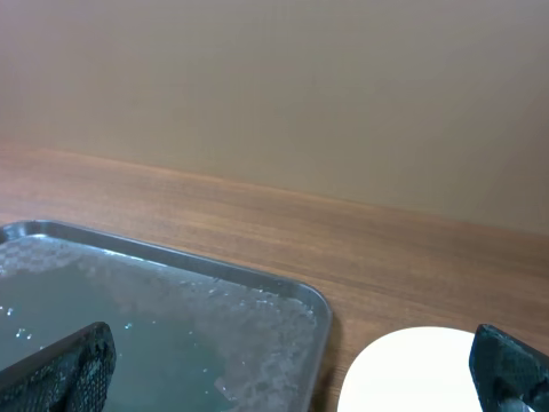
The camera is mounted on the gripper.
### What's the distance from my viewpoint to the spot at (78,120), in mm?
The spot at (78,120) sits 703 mm from the camera.

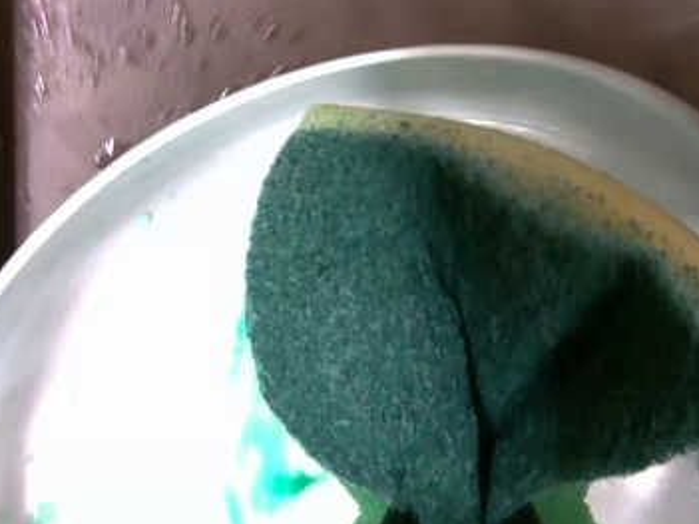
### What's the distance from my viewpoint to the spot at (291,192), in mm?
The spot at (291,192) sits 88 mm from the camera.

